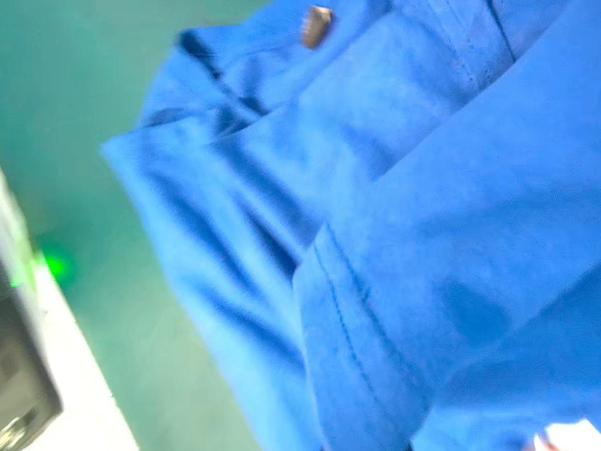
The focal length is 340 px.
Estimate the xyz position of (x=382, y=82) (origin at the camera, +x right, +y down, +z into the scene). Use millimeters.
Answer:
(38, -61, 150)

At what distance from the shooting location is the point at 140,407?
0.233m

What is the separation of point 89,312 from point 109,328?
19mm

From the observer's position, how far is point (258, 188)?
173 millimetres

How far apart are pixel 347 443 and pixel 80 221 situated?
9.20 inches

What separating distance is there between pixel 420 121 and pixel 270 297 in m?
0.105

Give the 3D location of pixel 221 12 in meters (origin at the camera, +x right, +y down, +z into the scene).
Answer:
(-0.042, -0.110, 0.191)

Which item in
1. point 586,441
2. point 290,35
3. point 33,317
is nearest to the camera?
point 586,441

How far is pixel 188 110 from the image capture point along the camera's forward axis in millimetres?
197

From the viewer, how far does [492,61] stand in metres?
0.131

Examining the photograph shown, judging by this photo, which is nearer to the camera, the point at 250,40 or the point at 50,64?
the point at 250,40

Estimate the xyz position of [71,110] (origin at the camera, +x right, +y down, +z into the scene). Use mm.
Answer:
(-145, -71, 247)

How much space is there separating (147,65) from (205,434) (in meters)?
0.203

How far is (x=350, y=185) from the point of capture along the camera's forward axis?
15.5 centimetres

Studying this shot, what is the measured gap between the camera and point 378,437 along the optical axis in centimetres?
7.4

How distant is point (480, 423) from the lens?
14.0 centimetres

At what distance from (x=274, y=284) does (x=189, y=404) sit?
0.319 feet

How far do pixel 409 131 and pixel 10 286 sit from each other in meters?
0.288

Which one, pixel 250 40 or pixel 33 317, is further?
pixel 33 317

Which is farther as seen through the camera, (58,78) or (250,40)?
(58,78)

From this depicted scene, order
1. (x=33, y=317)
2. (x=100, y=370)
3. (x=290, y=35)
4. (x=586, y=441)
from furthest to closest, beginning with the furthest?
1. (x=33, y=317)
2. (x=100, y=370)
3. (x=290, y=35)
4. (x=586, y=441)

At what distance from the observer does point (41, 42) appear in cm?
25.7

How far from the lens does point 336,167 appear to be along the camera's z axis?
159 millimetres
